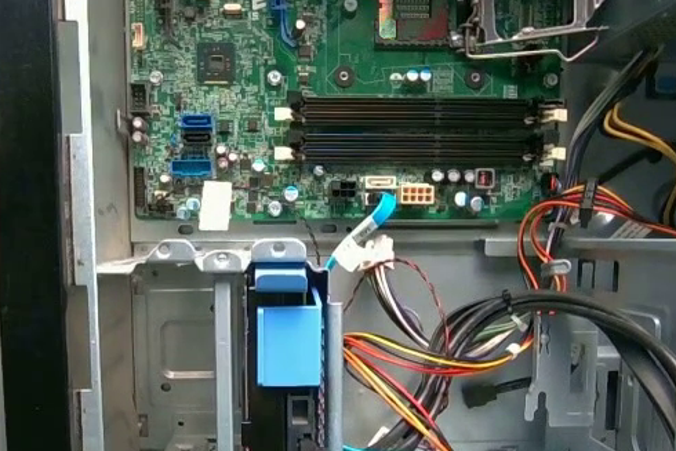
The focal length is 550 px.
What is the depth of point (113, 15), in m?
0.276
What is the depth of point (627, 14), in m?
0.266
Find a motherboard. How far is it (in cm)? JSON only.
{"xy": [319, 82], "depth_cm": 30.4}
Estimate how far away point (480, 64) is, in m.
0.305
